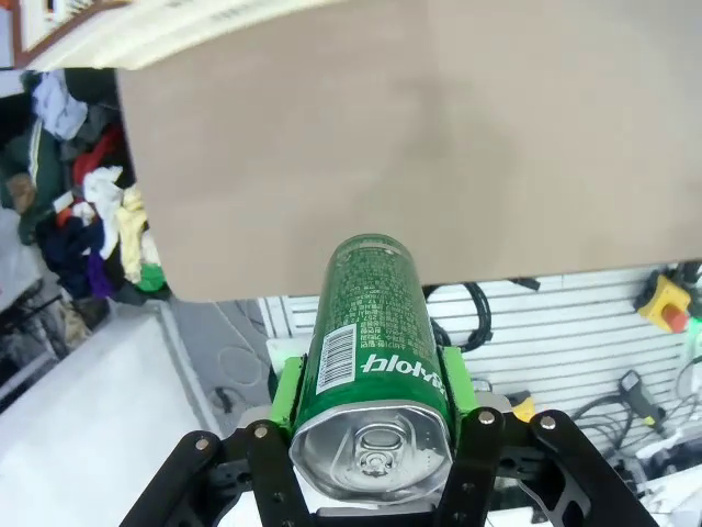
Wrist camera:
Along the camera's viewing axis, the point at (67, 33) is 23.3 centimeters out.
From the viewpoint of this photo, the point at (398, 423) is 10.2 centimeters away.
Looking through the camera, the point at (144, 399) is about 153.8 centimeters away.
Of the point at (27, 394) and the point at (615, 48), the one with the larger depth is the point at (27, 394).
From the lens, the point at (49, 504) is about 87.8 centimeters away.
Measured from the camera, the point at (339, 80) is 41.3 centimeters away.
